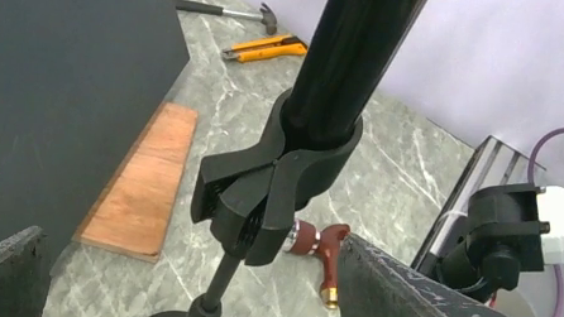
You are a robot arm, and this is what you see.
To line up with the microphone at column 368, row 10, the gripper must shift right.
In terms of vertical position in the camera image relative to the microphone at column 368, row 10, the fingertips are further down.
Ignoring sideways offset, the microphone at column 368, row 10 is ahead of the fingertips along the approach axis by 99 millimetres.
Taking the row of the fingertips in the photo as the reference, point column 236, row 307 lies below it.
